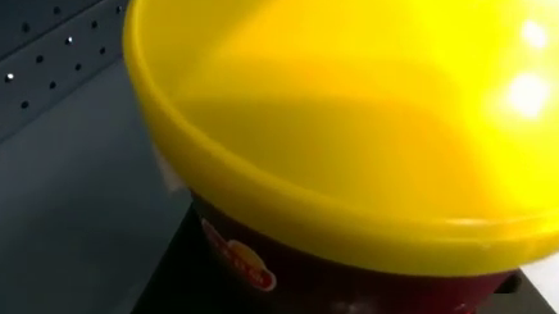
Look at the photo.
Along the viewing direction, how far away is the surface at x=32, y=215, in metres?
around 0.268 metres
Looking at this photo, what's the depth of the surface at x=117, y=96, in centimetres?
around 33.7 centimetres
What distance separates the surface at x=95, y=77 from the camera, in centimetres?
around 34.9 centimetres
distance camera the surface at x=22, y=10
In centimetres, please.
around 27.4 centimetres
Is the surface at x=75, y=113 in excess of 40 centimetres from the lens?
nope
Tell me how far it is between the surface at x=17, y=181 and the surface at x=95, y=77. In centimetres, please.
around 10.7 centimetres
